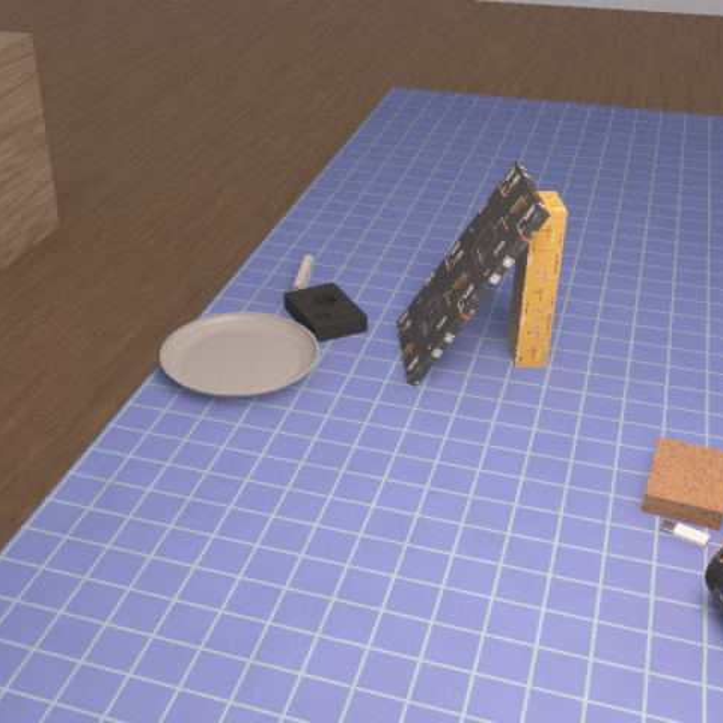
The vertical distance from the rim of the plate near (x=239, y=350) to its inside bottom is 0.5 inches.
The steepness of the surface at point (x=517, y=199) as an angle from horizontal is 58°.
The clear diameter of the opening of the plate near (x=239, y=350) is 6.9 inches.
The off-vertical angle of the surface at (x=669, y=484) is 90°.
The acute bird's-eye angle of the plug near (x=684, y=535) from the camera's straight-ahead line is 57°.
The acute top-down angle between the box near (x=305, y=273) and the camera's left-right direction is 83°.
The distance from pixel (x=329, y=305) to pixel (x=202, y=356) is 7.2 inches.
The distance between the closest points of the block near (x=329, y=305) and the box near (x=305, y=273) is 0.3 inches.
